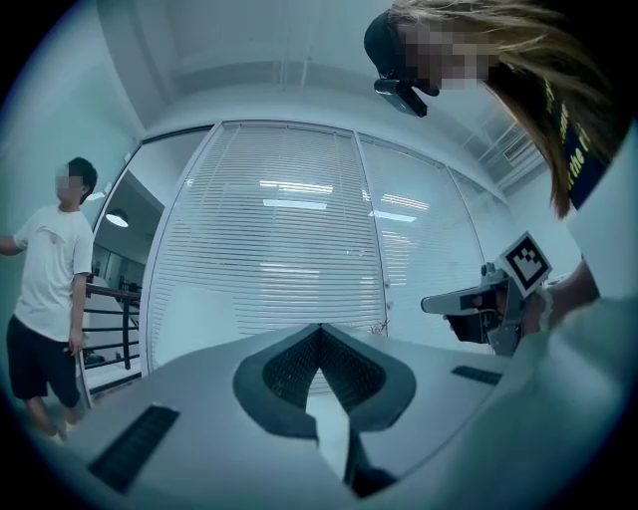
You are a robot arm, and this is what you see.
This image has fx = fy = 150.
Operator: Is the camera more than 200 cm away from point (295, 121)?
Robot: No
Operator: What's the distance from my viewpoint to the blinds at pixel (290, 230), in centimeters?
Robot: 67.4 cm
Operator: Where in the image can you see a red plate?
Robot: This photo doesn't show any red plate.
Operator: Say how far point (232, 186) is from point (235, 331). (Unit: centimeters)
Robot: 70.3 cm
